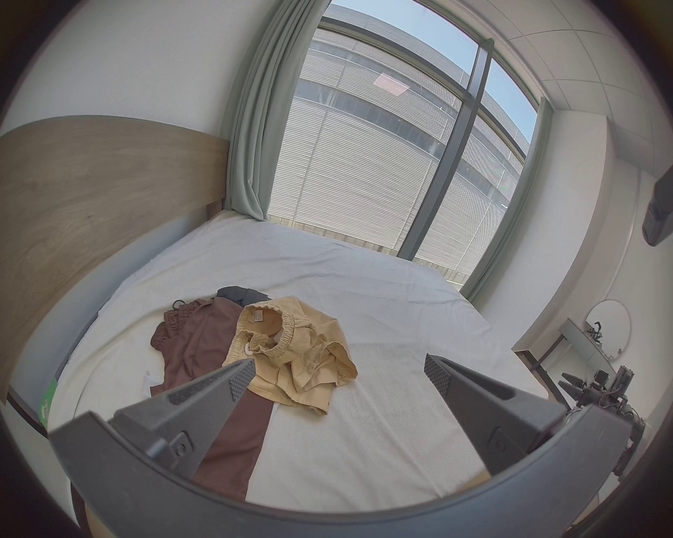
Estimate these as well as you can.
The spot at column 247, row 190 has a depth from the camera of 104.8 cm.
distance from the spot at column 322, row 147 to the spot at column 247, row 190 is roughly 60.4 cm
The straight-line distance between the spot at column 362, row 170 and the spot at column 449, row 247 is 114.3 cm.
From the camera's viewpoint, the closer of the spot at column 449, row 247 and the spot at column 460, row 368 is the spot at column 460, row 368.
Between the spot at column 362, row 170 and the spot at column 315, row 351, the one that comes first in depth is the spot at column 315, row 351.
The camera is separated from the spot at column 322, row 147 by 115.9 cm.
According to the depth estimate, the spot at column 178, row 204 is 62.0 cm from the camera.
